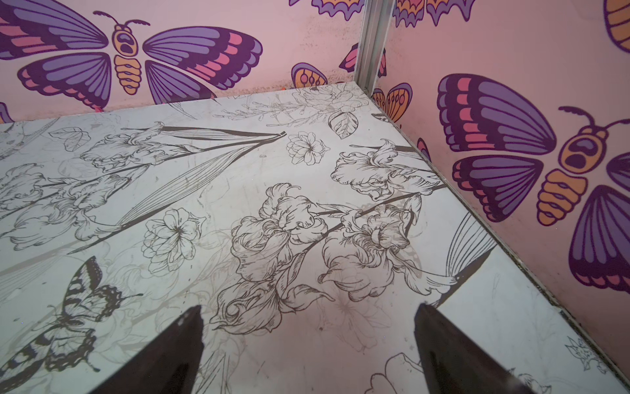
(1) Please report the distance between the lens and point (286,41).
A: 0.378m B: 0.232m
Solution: A
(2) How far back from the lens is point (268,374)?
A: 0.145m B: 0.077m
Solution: A
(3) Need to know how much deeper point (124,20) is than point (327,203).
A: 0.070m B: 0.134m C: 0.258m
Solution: A
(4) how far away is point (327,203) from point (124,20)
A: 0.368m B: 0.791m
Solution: A
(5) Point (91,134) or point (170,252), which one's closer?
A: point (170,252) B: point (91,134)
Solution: A
